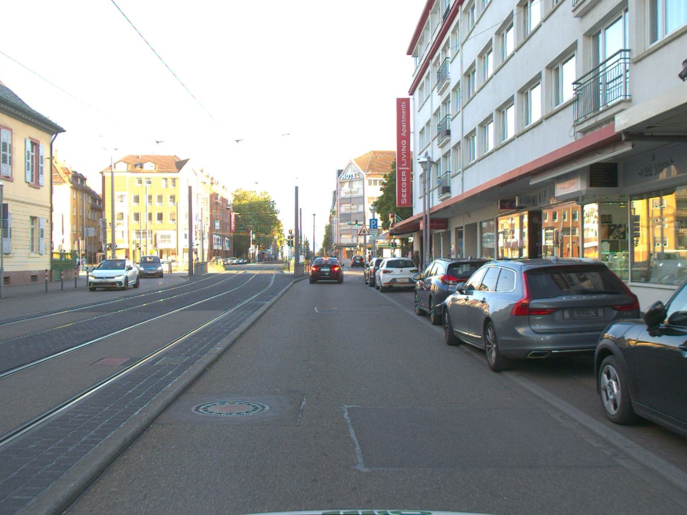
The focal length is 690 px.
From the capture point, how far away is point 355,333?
14.1 meters

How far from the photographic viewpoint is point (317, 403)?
7410 mm

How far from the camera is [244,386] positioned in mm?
8382

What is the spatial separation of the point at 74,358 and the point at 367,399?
16.1ft

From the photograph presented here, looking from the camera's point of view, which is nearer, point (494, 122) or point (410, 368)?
point (410, 368)

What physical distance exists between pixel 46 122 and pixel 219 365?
35.4 meters

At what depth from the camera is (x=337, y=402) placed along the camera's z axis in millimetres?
7425

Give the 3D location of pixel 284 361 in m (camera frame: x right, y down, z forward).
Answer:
(-0.89, 1.48, 10.32)

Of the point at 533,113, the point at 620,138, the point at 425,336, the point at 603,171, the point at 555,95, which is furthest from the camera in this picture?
the point at 533,113

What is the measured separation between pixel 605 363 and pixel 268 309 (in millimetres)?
14438

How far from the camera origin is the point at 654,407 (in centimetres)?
581

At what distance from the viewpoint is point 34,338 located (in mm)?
12546

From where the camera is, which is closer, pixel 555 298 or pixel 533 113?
pixel 555 298

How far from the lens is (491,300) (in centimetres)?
979

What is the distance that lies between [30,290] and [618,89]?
2894 cm

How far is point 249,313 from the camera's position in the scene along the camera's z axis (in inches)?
714

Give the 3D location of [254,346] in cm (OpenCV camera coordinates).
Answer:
(-153, 148, 1200)

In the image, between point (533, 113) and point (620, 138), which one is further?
point (533, 113)

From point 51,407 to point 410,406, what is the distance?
3.60 m

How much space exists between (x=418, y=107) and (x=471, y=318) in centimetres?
3874

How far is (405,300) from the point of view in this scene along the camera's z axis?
24780 millimetres

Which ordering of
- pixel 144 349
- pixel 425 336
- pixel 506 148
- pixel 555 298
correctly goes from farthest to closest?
pixel 506 148
pixel 425 336
pixel 144 349
pixel 555 298

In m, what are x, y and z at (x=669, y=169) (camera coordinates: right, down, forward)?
(6.13, -1.58, 13.05)
